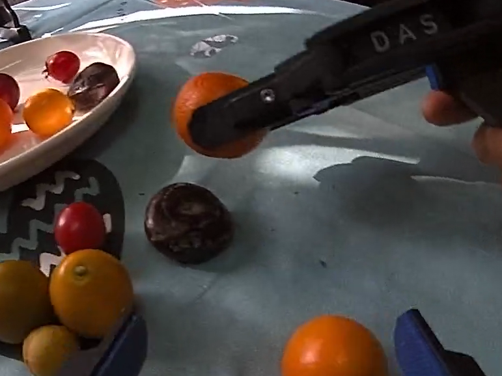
### Is the dark brown fruit at (188,225) small enough across to fit a 2 centimeters opening?
no

### i need the depth for the dark brown fruit at (188,225)
I need it in centimetres. Leave out the unit.
18.5

### Report the point-to-point distance between the white plate at (28,154) and the orange at (333,365). I need it in centimetres. Leave out the unit.
19.4

### Find the distance between the red tomato at (79,228) and the camera. I need it in centimetres. Leave out the unit.
18.1

